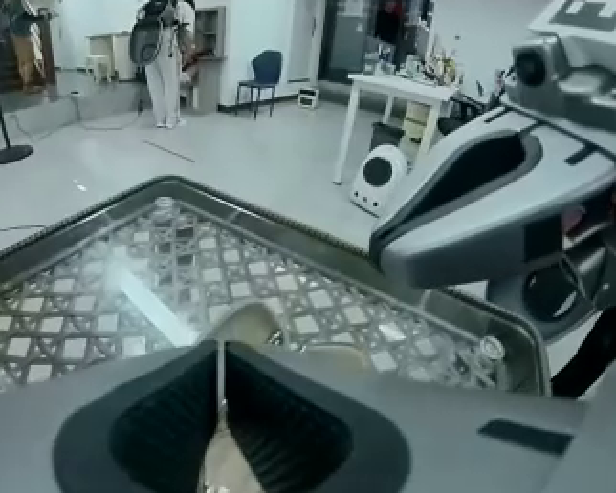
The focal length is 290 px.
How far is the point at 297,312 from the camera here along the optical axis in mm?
315

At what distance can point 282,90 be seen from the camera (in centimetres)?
399.1

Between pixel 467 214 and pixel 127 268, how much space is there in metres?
0.32

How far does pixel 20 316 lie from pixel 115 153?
2.21m

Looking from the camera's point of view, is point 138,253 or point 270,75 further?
point 270,75

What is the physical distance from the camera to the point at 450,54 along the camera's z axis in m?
3.71

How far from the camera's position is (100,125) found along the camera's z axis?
2.28 meters

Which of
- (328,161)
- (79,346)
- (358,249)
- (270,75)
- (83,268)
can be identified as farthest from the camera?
(270,75)

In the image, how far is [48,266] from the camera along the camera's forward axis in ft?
0.81

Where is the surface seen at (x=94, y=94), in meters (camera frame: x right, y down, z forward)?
(-2.277, -1.680, 2.279)

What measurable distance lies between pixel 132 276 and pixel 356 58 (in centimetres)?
532.5

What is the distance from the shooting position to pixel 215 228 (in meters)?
0.39

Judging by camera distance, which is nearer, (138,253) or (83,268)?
(83,268)

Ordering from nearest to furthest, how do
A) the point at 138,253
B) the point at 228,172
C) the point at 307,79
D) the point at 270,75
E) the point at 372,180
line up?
the point at 138,253 < the point at 372,180 < the point at 228,172 < the point at 270,75 < the point at 307,79

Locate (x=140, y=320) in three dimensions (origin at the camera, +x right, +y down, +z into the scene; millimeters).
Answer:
(-158, 78, 249)

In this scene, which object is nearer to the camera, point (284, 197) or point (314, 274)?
point (314, 274)

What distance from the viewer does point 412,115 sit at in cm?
329.4

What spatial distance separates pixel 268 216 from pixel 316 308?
0.16 metres

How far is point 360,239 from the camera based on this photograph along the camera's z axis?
1.60 meters

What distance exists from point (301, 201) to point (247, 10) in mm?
2669

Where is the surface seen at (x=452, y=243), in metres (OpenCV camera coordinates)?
(0.054, 0.000, 0.111)

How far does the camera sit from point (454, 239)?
11.0 cm

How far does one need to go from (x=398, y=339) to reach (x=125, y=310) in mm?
286
